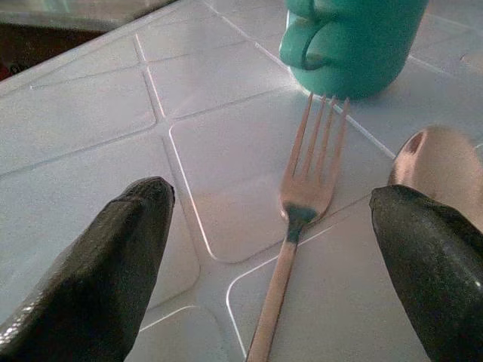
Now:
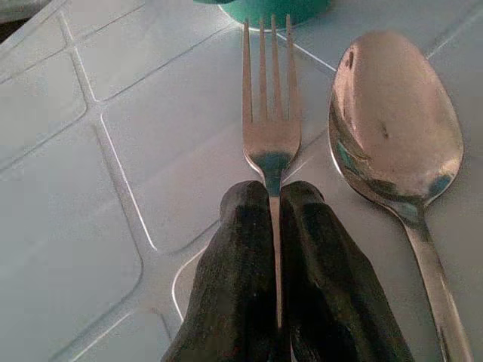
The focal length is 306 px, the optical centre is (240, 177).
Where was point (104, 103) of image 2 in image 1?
[173, 121]
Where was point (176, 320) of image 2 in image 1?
[229, 325]
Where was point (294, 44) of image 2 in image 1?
[348, 115]
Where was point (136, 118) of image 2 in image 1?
[203, 141]
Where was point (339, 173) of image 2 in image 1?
moved
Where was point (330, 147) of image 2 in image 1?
moved
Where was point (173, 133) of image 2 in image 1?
[237, 162]
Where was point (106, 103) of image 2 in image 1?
[175, 121]
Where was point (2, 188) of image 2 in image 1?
[69, 171]
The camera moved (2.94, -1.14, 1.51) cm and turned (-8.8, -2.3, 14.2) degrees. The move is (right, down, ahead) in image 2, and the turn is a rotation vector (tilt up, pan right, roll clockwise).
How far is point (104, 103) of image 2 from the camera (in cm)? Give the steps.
In image 1: (173, 121)
Lens distortion: small
Without the rotation = (173, 121) rotated by (8.8, 2.3, -14.2) degrees = (166, 89)
Parallax in x = 166 - 104 = 62 px
Pixels from centre = 166 - 240 = -74 px
Depth = (focal length · move right - pixels from centre · move ahead) / parallax = (306 · 2.94 - (-74) · 1.51) / 62 = (899.64 - (-111.74)) / 62 = 1011.38 / 62 = 16.3 cm
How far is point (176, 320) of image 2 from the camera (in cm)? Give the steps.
In image 1: (229, 325)
Lens distortion: small
Without the rotation = (229, 325) rotated by (8.8, 2.3, -14.2) degrees = (270, 268)
Parallax in x = 270 - 176 = 94 px
Pixels from centre = 270 - 240 = 30 px
Depth = (focal length · move right - pixels from centre · move ahead) / parallax = (306 · 2.94 - 30 · 1.51) / 94 = (899.64 - 45.3) / 94 = 854.34 / 94 = 9.1 cm
